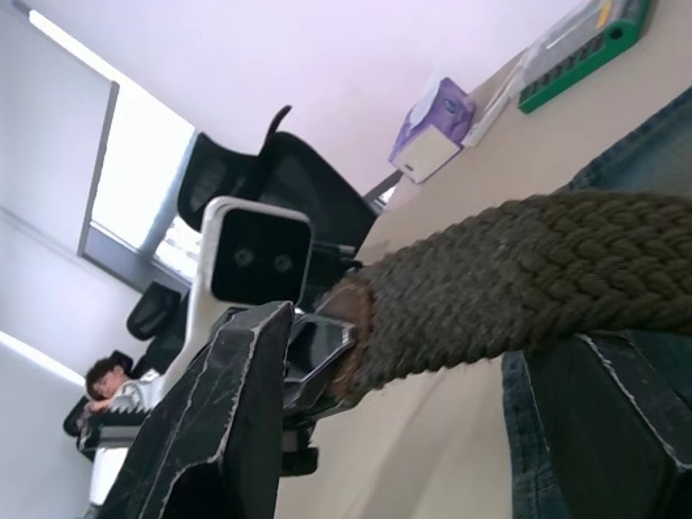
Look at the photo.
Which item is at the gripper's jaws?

A dark braided belt

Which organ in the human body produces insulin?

The pancreas

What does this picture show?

A tilted view from a gripper in an office shows a dark braided belt in front of a pale table, with a purple tissue box, black chairs and a person in the background.

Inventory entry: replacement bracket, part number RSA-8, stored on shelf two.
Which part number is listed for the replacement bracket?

The replacement bracket's part number is RSA-8.

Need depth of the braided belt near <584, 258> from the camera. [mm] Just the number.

76

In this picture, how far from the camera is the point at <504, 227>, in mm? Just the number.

83

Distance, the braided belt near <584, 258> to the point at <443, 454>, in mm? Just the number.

267

